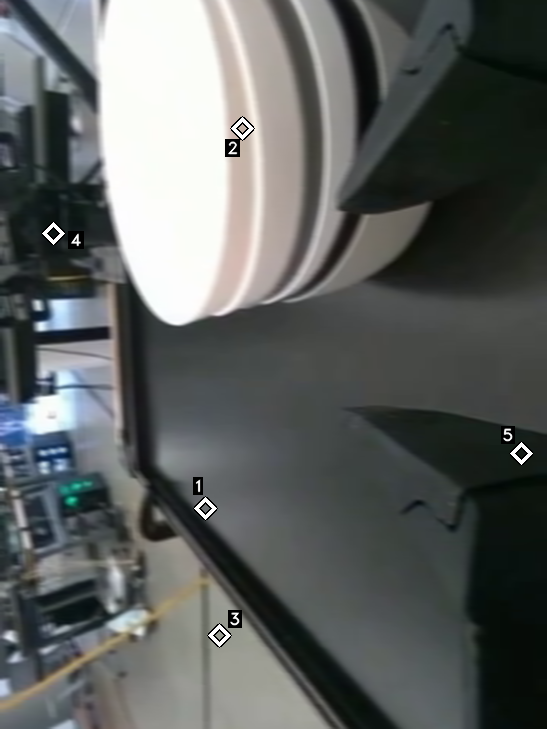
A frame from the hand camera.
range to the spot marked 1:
58.1 cm
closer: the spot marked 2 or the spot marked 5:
the spot marked 5
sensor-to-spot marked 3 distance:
312.7 cm
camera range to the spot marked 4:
63.6 cm
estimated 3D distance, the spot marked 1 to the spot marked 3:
298.8 cm
